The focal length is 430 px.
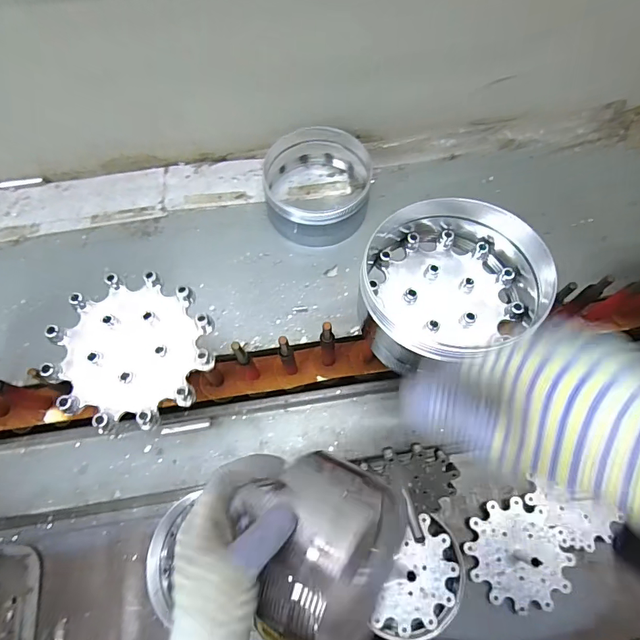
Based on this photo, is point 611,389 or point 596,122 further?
point 596,122

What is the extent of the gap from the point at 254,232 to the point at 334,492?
1.375 ft

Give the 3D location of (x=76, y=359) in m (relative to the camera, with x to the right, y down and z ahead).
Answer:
(-0.225, 0.036, 0.399)

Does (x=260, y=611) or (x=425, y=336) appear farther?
(x=425, y=336)

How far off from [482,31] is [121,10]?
59.8 cm

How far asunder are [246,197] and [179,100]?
0.166 metres

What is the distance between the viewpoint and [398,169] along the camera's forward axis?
28.27 inches

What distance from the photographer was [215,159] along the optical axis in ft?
2.345

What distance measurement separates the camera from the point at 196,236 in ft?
2.155

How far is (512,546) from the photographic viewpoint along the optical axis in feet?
2.073

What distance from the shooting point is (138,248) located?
2.126ft

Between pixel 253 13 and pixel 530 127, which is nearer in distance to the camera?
pixel 253 13

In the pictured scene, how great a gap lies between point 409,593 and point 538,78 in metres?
0.891

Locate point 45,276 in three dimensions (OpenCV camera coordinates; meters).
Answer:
(-0.401, -0.063, 0.631)

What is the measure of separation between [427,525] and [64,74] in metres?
0.785

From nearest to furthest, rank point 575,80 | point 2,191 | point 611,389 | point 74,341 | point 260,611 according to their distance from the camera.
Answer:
point 260,611, point 74,341, point 611,389, point 2,191, point 575,80

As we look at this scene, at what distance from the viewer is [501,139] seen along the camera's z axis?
0.735 meters

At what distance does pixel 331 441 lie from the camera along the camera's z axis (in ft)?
1.794

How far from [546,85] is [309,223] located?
1.793 feet

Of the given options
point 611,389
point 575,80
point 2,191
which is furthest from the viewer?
point 575,80

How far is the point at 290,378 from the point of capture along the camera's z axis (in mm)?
554

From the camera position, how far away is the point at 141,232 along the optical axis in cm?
65.7

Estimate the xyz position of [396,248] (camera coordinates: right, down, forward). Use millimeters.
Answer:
(79, -74, 448)
